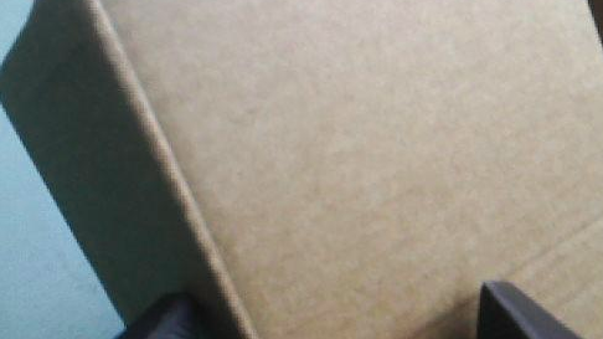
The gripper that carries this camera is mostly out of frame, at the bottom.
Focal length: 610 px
Input: After a 0.8 inches push forward along its pointing axis, is the end effector still shy of the box seen at 315,117? True or false?
Output: False
Input: I need to line up with the box seen at 315,117. How far sideways (inches)?
Output: Left 0.2 inches
Input: Tool frame: the box seen at 315,117's up/down offset from the tool axis (inches)?
Output: Up 1.6 inches
